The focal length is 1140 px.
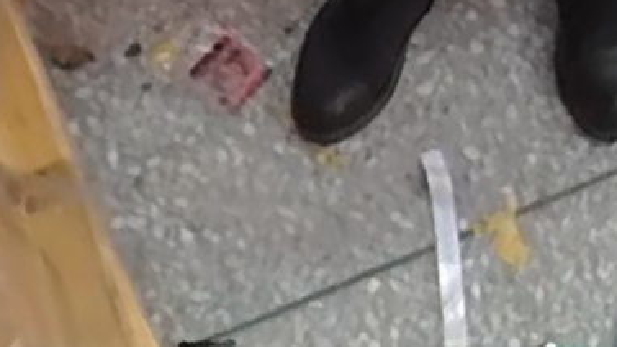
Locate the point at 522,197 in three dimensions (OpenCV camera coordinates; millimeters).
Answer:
(206, 23, 1090)

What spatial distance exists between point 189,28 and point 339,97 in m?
0.18

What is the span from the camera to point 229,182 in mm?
1112

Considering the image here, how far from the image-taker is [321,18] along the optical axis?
3.605 ft

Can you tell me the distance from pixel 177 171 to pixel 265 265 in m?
0.13

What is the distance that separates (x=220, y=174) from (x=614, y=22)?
1.339 ft

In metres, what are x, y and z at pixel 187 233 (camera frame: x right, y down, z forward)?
(-0.115, 0.057, 1.101)

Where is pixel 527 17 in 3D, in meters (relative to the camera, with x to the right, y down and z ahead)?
(0.217, -0.155, 1.124)

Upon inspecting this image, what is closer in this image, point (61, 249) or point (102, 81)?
point (61, 249)

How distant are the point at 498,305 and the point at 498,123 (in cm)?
17.8

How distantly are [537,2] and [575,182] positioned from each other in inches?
7.28

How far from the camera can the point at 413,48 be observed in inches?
44.49

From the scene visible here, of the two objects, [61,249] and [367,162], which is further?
[367,162]

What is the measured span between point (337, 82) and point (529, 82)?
0.19 meters

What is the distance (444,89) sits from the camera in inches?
44.12

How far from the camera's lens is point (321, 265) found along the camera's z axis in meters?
1.09

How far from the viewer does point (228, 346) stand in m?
1.08

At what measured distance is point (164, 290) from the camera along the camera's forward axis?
1086mm

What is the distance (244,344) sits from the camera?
42.32 inches

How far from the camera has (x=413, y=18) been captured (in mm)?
1087
